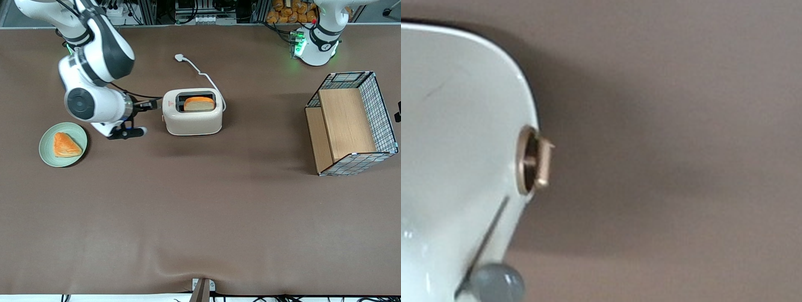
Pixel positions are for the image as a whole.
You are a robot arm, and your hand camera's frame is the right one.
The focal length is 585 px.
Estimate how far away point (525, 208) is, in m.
0.42
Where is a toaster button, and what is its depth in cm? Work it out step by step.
Pixel: (494, 287)
Edge pixels: (472, 275), (522, 298)
Size in the image = √((522 - 472)² + (298 - 275)²) = 55 px
Physical size ≈ 2.5 cm
Distance from the camera = focal length · physical size / size in the image = 585 · 2.5 / 55 = 26.6 cm
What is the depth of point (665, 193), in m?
0.39
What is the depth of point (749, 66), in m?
0.33
